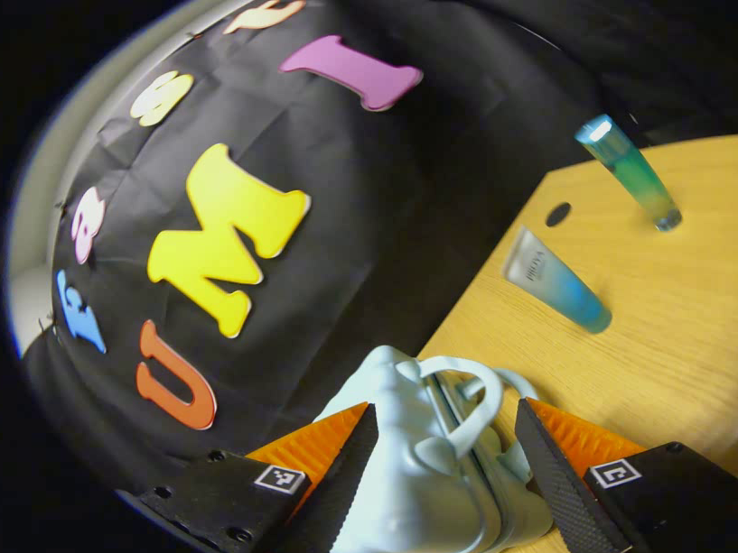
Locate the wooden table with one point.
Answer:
(713, 336)

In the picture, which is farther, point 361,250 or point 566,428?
point 361,250

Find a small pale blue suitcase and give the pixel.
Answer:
(415, 489)

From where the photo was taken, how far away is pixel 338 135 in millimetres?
455

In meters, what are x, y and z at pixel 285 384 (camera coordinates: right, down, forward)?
(-0.182, 0.241, 0.531)

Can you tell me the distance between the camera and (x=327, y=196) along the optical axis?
47.8 cm

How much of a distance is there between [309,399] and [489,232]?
0.511 metres

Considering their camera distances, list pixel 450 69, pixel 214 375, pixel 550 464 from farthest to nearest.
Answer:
1. pixel 214 375
2. pixel 450 69
3. pixel 550 464

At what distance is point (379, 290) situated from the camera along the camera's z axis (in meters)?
0.494

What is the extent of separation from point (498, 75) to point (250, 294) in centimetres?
63.7

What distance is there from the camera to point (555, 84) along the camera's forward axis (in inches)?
12.66

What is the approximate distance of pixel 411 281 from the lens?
0.491m

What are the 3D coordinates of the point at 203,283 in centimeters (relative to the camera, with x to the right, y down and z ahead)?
(-34.6, 1.3, 51.7)

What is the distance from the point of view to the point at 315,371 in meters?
0.521

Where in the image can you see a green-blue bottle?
(630,173)

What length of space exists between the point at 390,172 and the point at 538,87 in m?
0.334

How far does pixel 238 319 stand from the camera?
20.50 inches

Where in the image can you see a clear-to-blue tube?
[556, 281]

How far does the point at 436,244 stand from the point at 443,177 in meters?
0.136

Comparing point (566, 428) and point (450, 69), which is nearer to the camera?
point (566, 428)

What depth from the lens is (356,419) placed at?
119 mm
